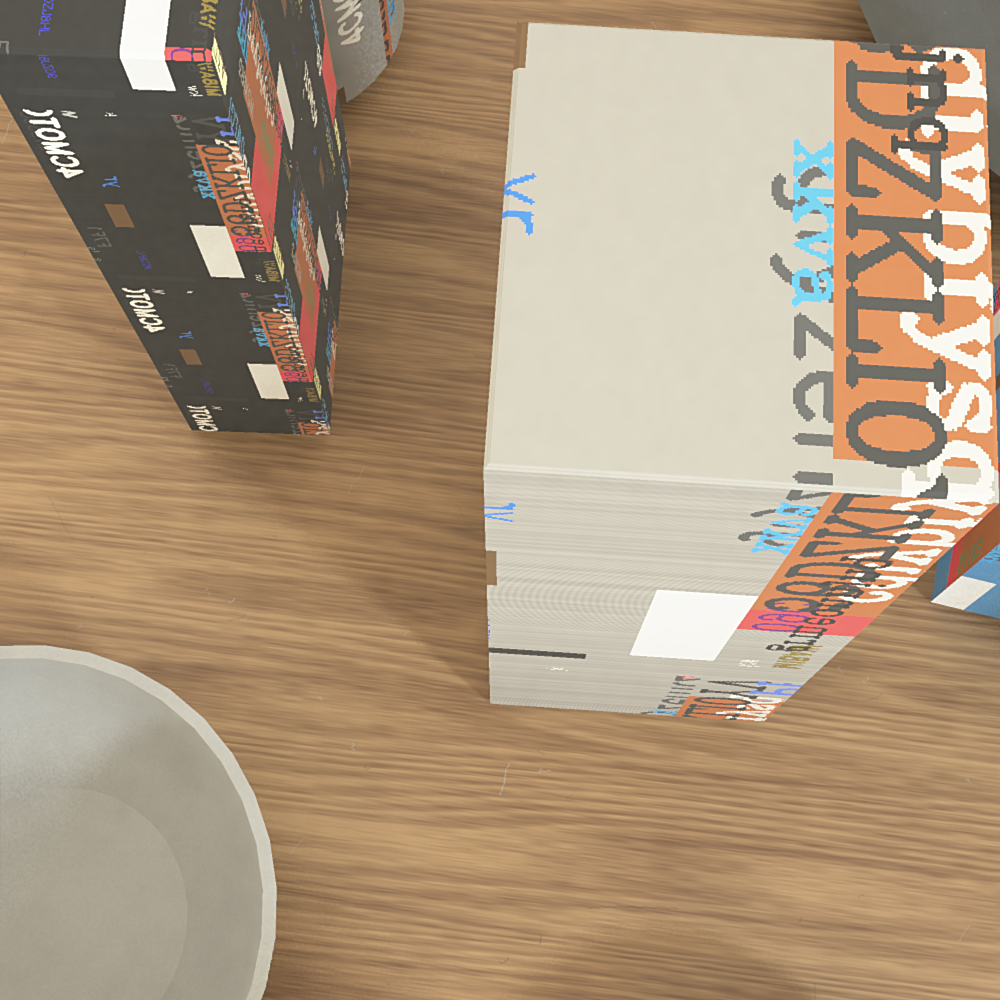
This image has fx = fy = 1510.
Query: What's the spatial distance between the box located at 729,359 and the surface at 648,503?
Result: roughly 23 mm
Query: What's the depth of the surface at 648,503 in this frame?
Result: About 215 mm.
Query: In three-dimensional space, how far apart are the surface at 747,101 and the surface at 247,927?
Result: Just about 223 mm.
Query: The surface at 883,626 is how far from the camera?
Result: Roughly 394 mm.
